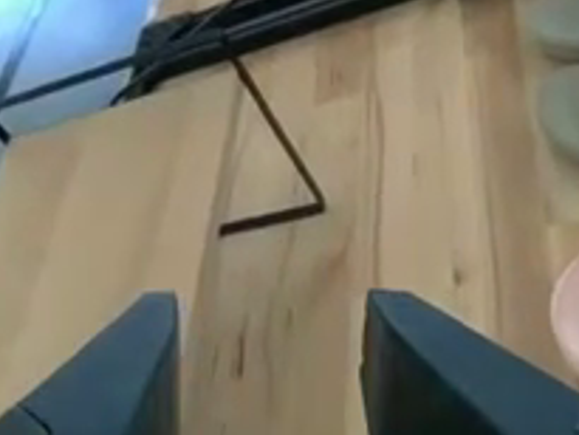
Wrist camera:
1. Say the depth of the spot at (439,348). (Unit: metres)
Approximately 0.09 metres.
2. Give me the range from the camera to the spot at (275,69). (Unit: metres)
Maybe 0.87 metres.
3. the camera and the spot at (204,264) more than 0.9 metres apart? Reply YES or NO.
NO
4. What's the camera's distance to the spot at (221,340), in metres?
Maybe 0.67 metres.
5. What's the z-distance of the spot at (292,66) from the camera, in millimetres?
The depth is 858 millimetres.
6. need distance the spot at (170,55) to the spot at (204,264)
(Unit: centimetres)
Best guess: 47 centimetres.
